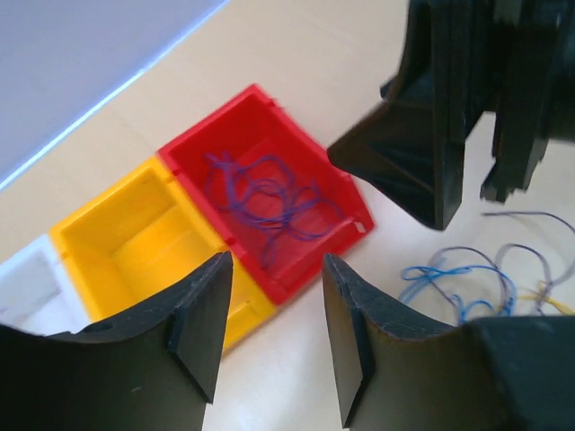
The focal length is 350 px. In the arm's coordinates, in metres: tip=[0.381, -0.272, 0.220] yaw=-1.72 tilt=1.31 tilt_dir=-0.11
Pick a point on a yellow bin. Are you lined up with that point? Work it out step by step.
Yellow bin: pixel (140, 237)
Spot straight below the gripper: (318, 324)
Gap right in the picture ≈ -0.192 m
Gap up in the picture ≈ 0.095 m
Picture right, in the arm's axes = (cos(yaw), sin(yaw)) = (cos(-1.72), sin(-1.72)) = (-0.149, -0.989)
Picture up, in the arm's axes = (-sin(yaw), cos(yaw)) = (0.989, -0.149)
Move = gap right · picture right + gap up · picture up = -0.192 · (-0.149, -0.989) + 0.095 · (0.989, -0.149) = (0.123, 0.176) m
Target = tip + move = (0.381, -0.272) + (0.123, 0.176) = (0.504, -0.096) m
Length of the move = √(0.123² + 0.176²) = 0.215 m
Lined up (within 0.02 m)? 0.215 ≥ 0.02, so no
